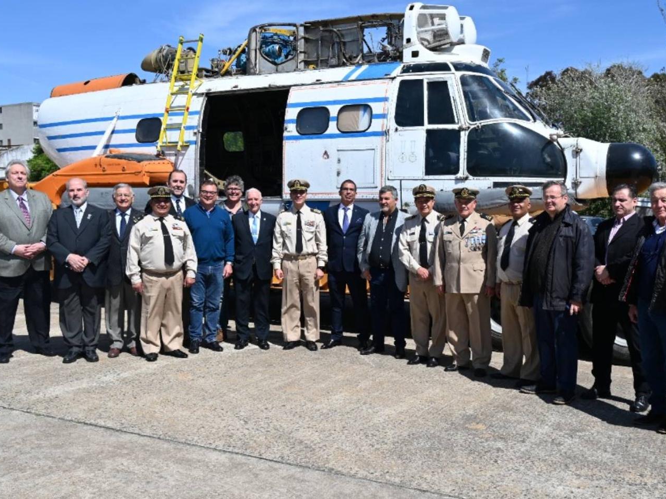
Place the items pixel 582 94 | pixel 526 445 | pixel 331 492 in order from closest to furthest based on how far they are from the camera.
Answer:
pixel 331 492
pixel 526 445
pixel 582 94

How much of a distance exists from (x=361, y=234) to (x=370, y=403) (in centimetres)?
225

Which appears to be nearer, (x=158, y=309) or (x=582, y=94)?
(x=158, y=309)

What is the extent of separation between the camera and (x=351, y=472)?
14.0ft

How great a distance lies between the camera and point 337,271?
767 centimetres

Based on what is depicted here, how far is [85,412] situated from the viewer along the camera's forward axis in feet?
18.1

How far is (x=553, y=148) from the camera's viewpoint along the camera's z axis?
8.14 metres

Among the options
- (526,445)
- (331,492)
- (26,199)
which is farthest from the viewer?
(26,199)

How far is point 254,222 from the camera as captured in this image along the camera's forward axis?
779cm

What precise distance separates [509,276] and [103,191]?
19.4 ft

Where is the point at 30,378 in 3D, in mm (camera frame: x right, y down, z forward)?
(-2652, 1133, 6508)

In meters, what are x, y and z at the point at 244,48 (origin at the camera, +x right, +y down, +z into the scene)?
(-1.31, -2.96, 10.80)

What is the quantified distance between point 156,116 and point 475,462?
7466 mm

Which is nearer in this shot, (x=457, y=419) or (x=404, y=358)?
(x=457, y=419)

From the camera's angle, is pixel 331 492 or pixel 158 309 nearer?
pixel 331 492

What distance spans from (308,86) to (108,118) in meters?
3.35

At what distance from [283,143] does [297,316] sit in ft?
9.03

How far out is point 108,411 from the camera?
217 inches

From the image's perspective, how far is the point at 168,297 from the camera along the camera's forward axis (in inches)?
285

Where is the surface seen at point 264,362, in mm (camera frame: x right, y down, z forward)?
(-656, 1099, 7093)

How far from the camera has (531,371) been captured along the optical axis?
6.12m

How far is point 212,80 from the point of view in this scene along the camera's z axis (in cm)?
1023

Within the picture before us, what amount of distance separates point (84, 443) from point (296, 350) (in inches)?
122
